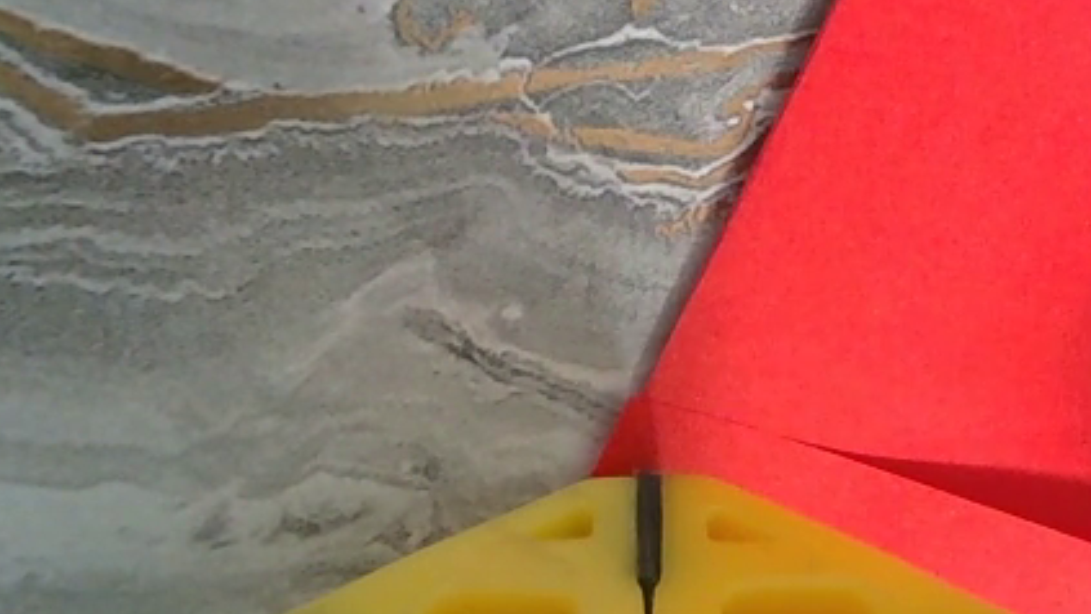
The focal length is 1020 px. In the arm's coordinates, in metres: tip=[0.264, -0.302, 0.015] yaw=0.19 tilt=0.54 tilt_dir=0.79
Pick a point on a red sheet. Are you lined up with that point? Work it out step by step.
Red sheet: at (1045, 264)
Going straight down, the gripper lands at: (640, 531)
Error right in the image ≈ 0.047 m
Error up in the image ≈ 0.021 m
Image right, in the arm's axes = (cos(yaw), sin(yaw)) = (cos(0.19), sin(0.19)) = (0.982, 0.189)
Image up, in the arm's axes = (-sin(yaw), cos(yaw)) = (-0.189, 0.982)
Move = error right × image right + error up × image up = 0.047 × (0.982, 0.189) + 0.021 × (-0.189, 0.982) = (0.042, 0.030) m
Target = tip + move = (0.264, -0.302) + (0.042, 0.030) = (0.306, -0.272) m
Distance to move = √(0.042² + 0.030²) = 0.052 m
Lined up (within 0.02 m)? 0.052 ≥ 0.02, so no
